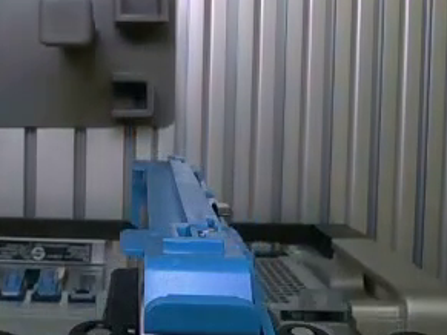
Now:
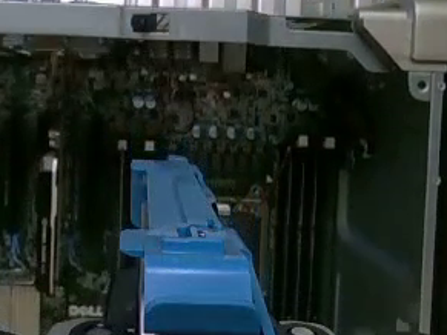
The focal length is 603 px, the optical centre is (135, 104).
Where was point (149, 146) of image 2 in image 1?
out of view
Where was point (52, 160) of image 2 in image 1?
out of view
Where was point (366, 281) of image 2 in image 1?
out of view
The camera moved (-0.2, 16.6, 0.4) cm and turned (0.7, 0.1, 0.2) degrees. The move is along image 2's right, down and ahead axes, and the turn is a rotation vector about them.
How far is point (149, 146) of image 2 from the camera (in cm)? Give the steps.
Same point in image 1: out of view, so can't triangulate
Depth ~ 43.8 cm
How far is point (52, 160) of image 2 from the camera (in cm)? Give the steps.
Same point in image 1: out of view, so can't triangulate
Depth ~ 38.9 cm
